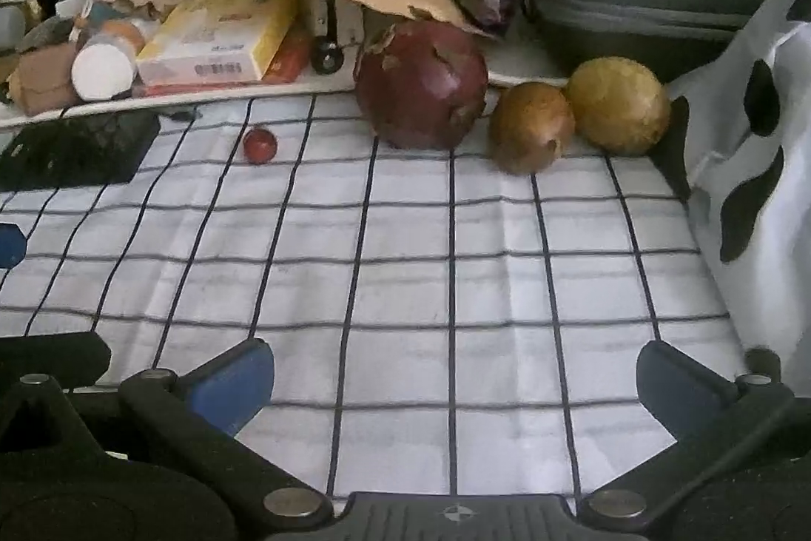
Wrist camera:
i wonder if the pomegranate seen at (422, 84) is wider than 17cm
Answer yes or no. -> No
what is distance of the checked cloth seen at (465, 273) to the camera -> Roughly 26.1cm
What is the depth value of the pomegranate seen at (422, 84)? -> Roughly 28.8cm
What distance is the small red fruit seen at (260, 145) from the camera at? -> Roughly 31.7cm
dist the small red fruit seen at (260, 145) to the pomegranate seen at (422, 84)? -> Roughly 10.8cm
